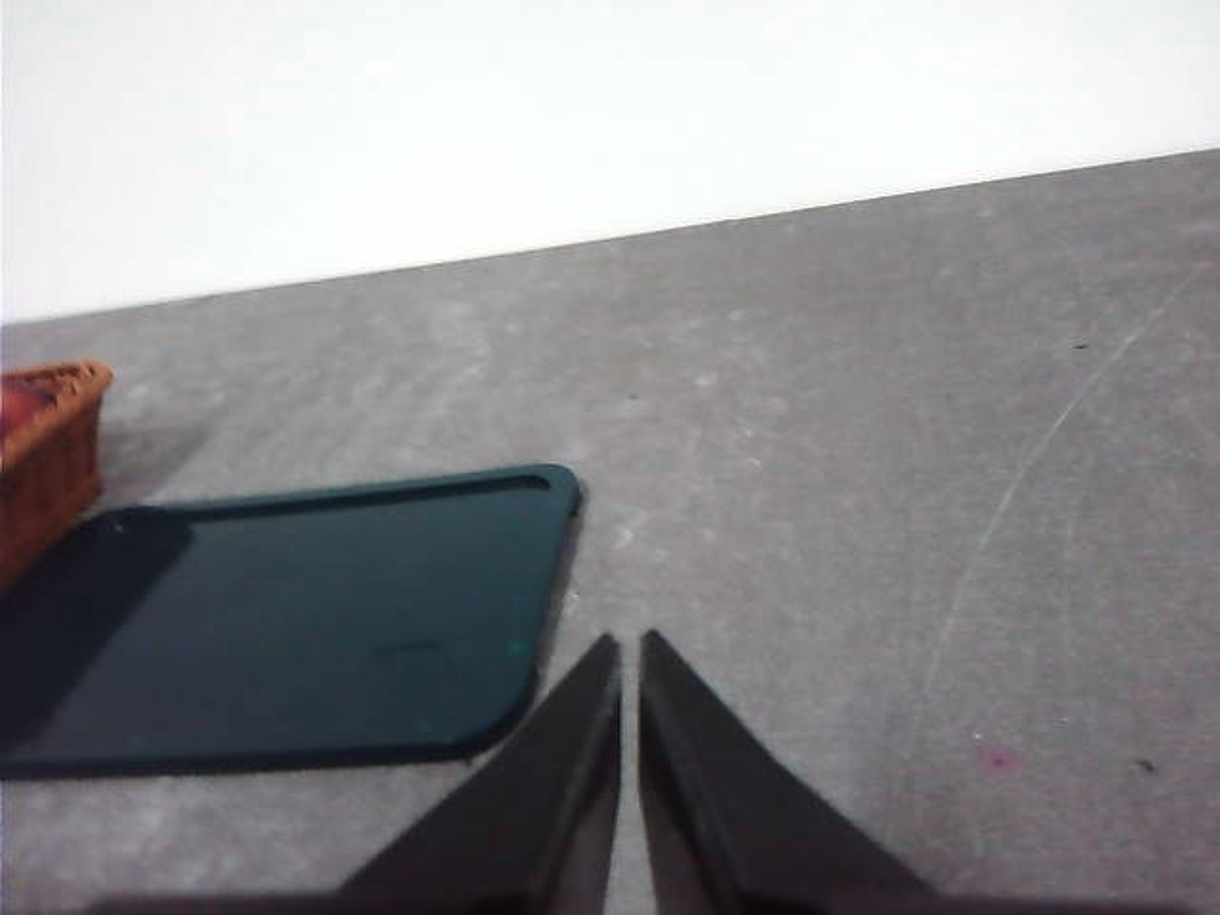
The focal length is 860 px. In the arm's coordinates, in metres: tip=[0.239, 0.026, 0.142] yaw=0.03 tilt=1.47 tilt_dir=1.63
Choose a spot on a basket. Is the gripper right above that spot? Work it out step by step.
Basket: pixel (48, 456)
Where the gripper would land: below the image
Gap right in the image: about -0.306 m
Gap up in the image: about 0.286 m
Image right, in the arm's axes = (cos(yaw), sin(yaw)) = (cos(0.03), sin(0.03)) = (1.000, 0.030)
Image up, in the arm's axes = (-sin(yaw), cos(yaw)) = (-0.030, 1.000)
Move = gap right * image right + gap up * image up = -0.306 * (1.000, 0.030) + 0.286 * (-0.030, 1.000) = (-0.315, 0.277) m
New position = tip + move = (0.239, 0.026) + (-0.315, 0.277) = (-0.076, 0.303) m
Distance to move = sqrt((-0.315)^2 + 0.277^2) = 0.419 m
Lined up (within 0.02 m)? 0.419 >= 0.02, so no
